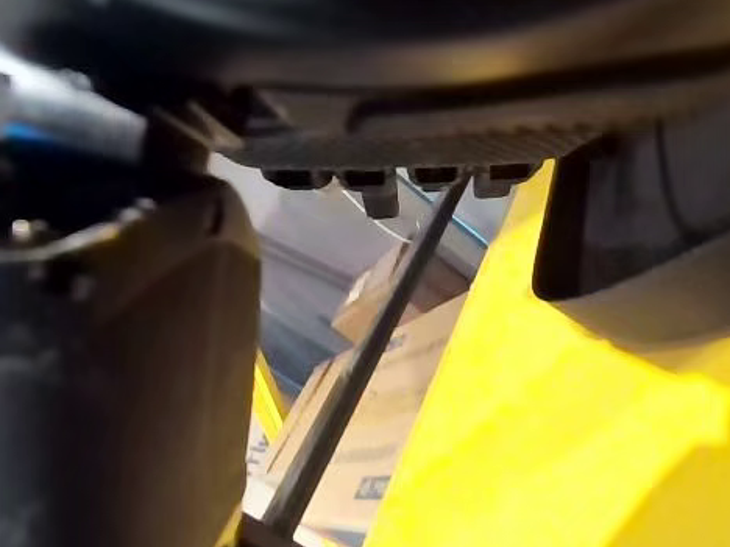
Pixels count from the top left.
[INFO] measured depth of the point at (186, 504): 60 millimeters
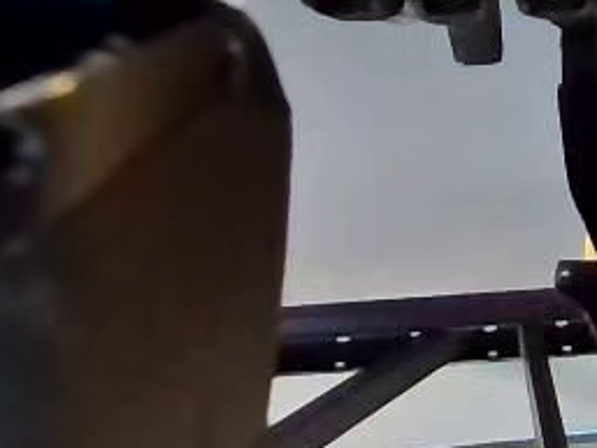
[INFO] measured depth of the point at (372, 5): 94 millimeters
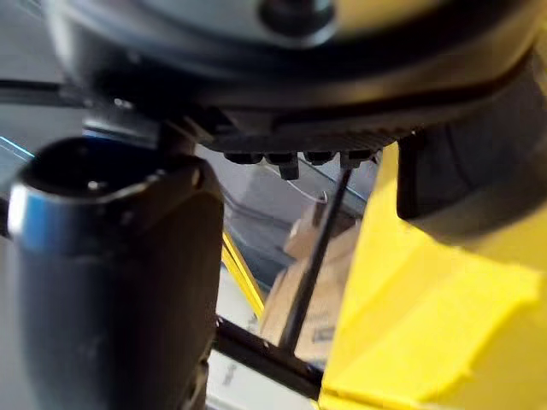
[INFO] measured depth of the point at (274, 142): 72 millimeters
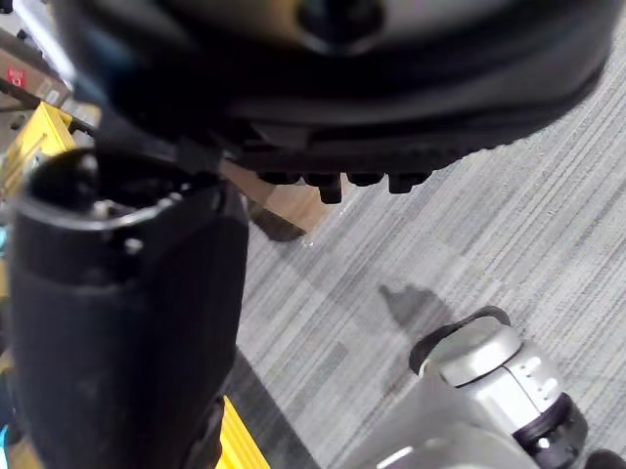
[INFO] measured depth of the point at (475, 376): 245 millimeters
